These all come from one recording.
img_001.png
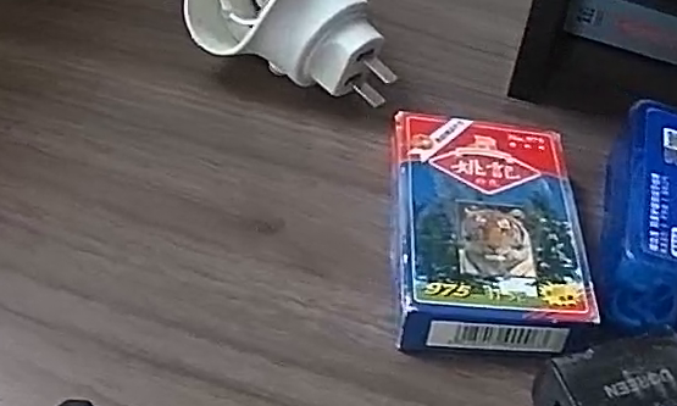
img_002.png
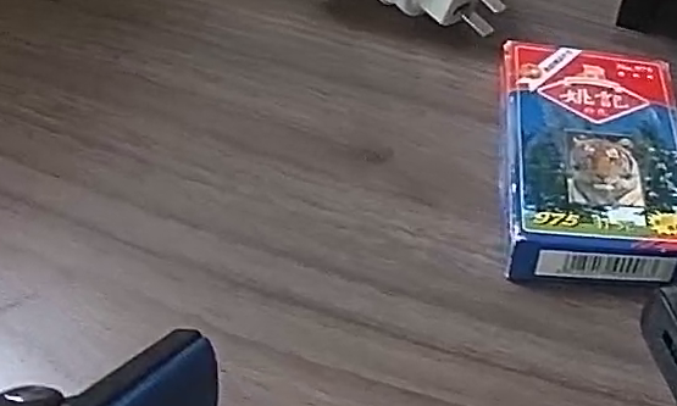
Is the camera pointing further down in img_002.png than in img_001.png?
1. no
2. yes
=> 2.
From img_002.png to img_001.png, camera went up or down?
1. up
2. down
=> 1.
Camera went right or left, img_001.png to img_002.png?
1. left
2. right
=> 1.
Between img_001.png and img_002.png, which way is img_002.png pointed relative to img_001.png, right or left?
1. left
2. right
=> 1.
